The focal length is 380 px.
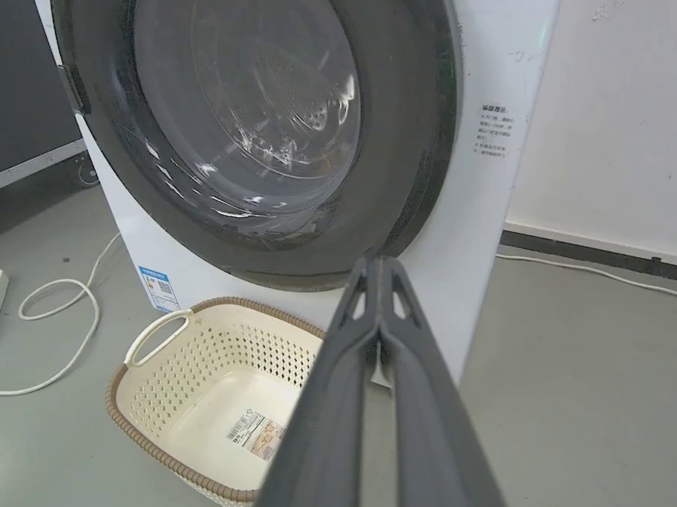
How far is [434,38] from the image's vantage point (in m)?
0.280

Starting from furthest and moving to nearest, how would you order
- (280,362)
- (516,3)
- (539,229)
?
(539,229), (280,362), (516,3)

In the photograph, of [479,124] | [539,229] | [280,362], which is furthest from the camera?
[539,229]

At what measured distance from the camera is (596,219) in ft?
2.772

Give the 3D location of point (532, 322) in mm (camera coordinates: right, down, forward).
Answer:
(408, 146, 769)

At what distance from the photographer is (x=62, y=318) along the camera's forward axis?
841mm

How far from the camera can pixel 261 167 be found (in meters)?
0.528

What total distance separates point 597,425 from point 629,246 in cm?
47.4

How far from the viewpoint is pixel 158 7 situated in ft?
1.441

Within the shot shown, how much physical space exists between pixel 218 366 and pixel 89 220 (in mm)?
774

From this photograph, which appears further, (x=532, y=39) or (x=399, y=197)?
(x=399, y=197)

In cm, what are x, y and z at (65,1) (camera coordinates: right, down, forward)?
(-30.8, -28.5, 43.2)

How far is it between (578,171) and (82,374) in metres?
1.088

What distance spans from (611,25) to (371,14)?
63.5 centimetres

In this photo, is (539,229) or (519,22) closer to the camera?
(519,22)

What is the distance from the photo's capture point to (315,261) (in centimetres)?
46.6

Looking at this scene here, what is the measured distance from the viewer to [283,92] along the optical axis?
452mm

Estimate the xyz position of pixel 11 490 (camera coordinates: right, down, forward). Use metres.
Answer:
(-0.473, 0.343, 0.561)

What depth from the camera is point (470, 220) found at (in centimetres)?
39.8

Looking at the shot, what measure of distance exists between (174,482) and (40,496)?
0.190 m

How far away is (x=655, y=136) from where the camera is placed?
707mm

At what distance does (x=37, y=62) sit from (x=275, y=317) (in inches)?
40.94

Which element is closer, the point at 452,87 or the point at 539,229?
the point at 452,87
